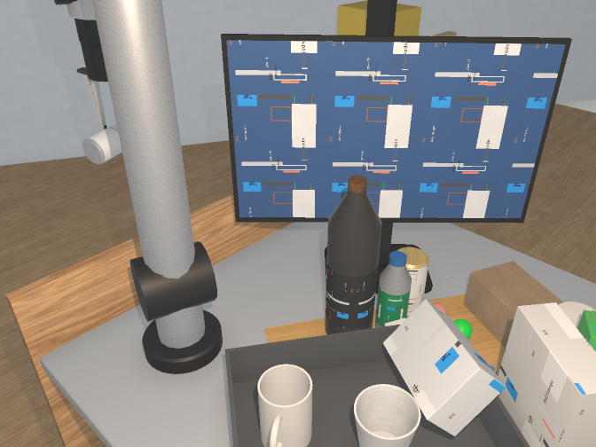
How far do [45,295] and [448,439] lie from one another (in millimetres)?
682

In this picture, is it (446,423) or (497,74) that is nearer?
(446,423)

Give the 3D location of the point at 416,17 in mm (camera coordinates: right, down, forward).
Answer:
(612, -1064, 2672)

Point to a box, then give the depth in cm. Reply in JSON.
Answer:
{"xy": [442, 368], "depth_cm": 71.6}

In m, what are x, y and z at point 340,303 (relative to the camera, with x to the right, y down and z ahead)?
(0.072, 0.137, 0.891)

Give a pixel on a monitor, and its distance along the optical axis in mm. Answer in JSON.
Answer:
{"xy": [388, 125], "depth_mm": 948}

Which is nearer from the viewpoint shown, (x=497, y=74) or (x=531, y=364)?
(x=531, y=364)

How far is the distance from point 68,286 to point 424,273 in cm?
62.5

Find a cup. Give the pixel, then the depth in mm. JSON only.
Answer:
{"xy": [386, 416], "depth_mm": 764}

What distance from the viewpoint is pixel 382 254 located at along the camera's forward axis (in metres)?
1.113

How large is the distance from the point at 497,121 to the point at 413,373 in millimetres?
488

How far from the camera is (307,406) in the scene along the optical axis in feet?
2.344

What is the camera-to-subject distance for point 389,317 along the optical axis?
0.933 m

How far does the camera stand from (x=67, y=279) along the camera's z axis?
0.902 metres

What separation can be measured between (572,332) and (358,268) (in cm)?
32.2

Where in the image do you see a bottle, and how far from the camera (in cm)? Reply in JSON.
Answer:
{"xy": [352, 261], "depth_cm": 83.7}

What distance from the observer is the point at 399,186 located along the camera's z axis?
3.329ft

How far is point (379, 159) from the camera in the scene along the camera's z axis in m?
0.984

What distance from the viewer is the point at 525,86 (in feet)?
2.971

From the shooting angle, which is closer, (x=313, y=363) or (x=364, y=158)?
(x=313, y=363)

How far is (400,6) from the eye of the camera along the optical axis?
267.5 cm
